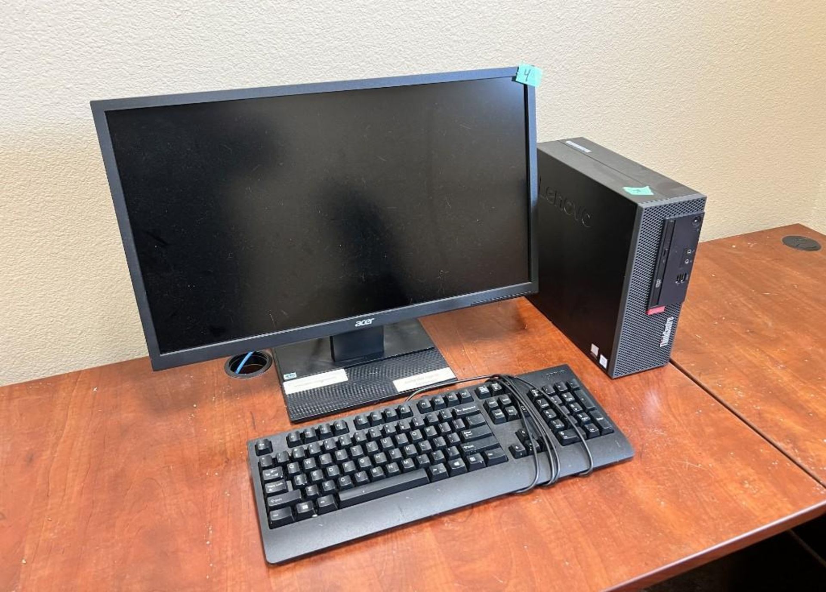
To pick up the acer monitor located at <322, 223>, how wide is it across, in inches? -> Best guess: 18.8 inches.
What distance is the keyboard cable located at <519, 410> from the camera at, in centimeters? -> 102.7 centimeters.
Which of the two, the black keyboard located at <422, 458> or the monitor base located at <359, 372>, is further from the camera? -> The monitor base, I'd say.
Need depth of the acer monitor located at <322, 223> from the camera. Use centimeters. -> Depth: 101.8 centimeters.
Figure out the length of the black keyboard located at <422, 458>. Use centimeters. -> I'd say 39.4 centimeters.
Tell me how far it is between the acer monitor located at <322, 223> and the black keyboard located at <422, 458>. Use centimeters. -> roughly 29.1 centimeters
